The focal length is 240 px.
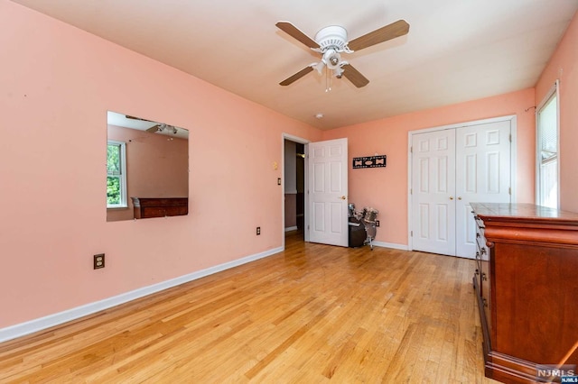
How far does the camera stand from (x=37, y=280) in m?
1.81

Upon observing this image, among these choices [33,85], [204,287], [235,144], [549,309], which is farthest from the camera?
[235,144]

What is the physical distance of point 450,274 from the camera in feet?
9.59

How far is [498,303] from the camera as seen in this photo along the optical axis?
131cm

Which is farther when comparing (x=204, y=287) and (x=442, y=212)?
(x=442, y=212)

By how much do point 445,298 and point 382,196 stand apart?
2316mm

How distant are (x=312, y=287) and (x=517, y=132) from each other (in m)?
3.45

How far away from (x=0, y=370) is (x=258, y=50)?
9.56 feet

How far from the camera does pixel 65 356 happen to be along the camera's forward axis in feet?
4.97

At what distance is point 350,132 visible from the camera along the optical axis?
188 inches

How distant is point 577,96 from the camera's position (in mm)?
1800

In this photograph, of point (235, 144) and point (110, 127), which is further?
point (235, 144)

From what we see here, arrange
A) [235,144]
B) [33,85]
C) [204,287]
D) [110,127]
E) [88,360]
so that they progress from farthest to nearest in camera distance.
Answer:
[235,144]
[204,287]
[110,127]
[33,85]
[88,360]

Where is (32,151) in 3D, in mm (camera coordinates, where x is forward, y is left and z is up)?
(1806, 1950, 306)

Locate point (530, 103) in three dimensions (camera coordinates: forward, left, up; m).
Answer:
(3.13, -3.19, 1.18)

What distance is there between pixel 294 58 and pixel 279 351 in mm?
2532

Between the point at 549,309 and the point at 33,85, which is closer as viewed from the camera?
the point at 549,309

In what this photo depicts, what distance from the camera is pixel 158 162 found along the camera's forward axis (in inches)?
101

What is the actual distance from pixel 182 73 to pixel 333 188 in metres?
2.98

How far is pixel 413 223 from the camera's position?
4.07 meters

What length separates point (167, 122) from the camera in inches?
103

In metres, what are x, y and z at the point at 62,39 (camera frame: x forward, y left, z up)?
(1.93, 1.84, 1.25)

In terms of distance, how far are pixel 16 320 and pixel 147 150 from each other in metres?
1.63
